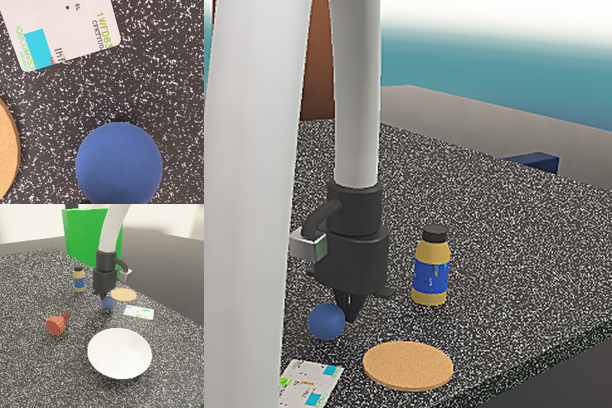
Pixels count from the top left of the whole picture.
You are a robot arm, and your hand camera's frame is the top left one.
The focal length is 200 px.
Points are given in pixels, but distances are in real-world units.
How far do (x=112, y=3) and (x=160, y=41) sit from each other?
0.031 metres

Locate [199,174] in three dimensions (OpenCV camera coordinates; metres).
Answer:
(0.056, 0.042, 0.116)

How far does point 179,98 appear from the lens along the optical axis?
4.28 inches

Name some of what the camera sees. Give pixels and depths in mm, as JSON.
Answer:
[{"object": "ball", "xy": [118, 165], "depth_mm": 76}]

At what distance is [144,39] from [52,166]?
0.282 feet

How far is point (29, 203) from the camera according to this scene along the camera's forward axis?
12.3 centimetres

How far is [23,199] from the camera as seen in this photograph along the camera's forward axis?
0.402 ft

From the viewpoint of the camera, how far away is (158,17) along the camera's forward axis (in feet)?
0.335

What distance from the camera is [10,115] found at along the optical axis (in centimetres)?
11.2

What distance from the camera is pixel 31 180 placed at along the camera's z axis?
120mm

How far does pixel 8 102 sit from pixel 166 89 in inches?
3.36

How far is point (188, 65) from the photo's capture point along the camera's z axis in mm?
106

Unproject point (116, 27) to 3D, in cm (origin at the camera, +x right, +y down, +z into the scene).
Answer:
(0.8, -3.8, 10.3)

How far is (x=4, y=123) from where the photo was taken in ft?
0.362

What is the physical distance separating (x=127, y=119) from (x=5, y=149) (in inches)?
2.68
